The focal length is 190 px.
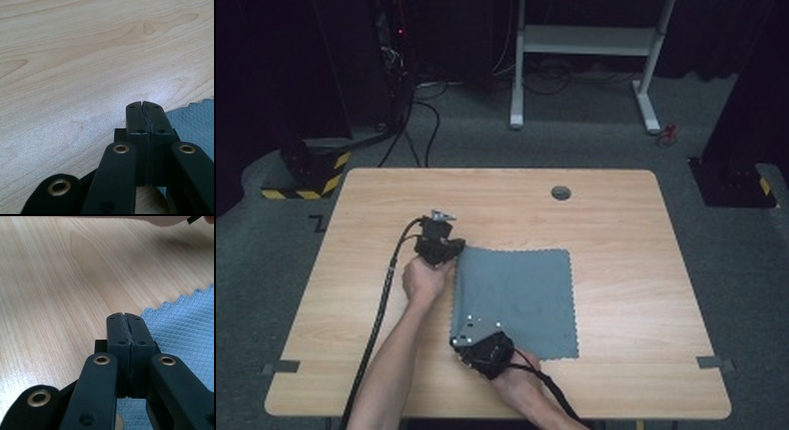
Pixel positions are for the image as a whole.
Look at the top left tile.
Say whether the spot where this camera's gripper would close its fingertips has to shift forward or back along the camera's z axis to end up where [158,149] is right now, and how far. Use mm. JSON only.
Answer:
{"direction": "back", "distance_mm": 33}

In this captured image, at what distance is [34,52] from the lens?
0.502 ft

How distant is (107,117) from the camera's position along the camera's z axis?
0.432 ft

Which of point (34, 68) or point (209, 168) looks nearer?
point (209, 168)

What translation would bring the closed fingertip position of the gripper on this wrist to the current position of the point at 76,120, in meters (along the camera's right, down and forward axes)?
(-0.039, 0.002, 0.017)

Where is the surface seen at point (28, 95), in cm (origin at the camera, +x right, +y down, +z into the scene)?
(-5.3, -0.8, 13.6)

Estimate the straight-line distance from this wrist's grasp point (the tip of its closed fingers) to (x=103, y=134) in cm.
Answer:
2.7

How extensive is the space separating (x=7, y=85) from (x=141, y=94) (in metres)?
0.094

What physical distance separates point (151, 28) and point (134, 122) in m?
0.117

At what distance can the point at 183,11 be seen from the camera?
186 mm

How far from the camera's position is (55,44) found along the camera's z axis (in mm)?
158

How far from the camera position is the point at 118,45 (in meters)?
0.161

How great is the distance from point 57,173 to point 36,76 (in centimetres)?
7.0

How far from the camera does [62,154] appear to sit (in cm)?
11.9

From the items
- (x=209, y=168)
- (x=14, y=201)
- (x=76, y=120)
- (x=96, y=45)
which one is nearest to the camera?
(x=209, y=168)

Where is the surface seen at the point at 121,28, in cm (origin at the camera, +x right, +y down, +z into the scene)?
(1.3, -6.9, 16.9)

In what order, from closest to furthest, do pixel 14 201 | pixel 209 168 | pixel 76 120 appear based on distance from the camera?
pixel 209 168
pixel 14 201
pixel 76 120

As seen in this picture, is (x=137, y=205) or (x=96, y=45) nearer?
(x=137, y=205)

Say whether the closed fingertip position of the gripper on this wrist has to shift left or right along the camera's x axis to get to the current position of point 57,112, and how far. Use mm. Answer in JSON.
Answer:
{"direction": "left", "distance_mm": 52}

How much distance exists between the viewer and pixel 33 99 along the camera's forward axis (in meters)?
0.135

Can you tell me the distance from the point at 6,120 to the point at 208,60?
16.1cm

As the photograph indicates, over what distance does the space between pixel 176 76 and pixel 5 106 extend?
124 millimetres

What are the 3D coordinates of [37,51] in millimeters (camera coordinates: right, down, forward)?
(-53, -43, 154)

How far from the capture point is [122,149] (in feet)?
0.247

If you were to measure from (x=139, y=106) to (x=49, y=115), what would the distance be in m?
0.061

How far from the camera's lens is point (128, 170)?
62 millimetres

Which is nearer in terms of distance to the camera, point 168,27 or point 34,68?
point 34,68
